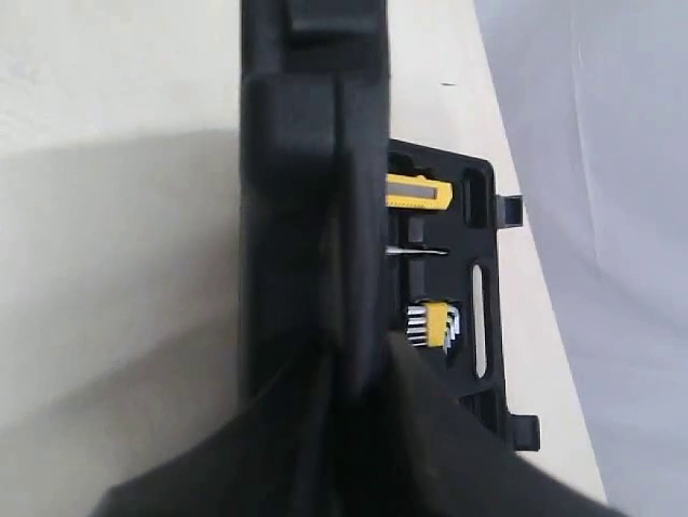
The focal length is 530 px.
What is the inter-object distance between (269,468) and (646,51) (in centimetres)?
77.2

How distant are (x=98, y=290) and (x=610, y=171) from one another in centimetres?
71.9

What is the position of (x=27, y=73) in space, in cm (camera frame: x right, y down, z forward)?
(-15.2, -8.9, 25.4)

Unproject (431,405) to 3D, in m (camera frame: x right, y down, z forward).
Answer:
(0.014, 0.023, 0.086)

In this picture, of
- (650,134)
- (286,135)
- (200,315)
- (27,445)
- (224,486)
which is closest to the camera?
(224,486)

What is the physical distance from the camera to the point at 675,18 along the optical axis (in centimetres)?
63.3

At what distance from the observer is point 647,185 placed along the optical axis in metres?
0.74

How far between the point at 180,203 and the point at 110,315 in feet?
0.22

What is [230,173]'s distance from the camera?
0.31 meters

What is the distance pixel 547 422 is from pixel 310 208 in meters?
0.52

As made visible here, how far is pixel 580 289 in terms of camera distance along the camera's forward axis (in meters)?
0.84

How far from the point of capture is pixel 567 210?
82.7cm

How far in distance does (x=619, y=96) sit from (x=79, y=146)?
68.9 centimetres

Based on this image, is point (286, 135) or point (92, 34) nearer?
point (286, 135)

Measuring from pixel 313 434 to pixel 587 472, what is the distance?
0.62 meters

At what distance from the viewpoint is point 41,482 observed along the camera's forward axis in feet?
0.79

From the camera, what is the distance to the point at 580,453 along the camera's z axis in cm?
59.5

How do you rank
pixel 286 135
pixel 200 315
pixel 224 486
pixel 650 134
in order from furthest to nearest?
pixel 650 134 > pixel 200 315 > pixel 286 135 > pixel 224 486

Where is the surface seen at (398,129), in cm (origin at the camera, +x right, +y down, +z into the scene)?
(4.2, -10.1, 41.3)

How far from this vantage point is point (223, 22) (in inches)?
12.61

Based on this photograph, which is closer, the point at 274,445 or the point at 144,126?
the point at 274,445

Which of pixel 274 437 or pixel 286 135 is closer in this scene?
pixel 274 437

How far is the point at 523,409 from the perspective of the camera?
1.737 ft
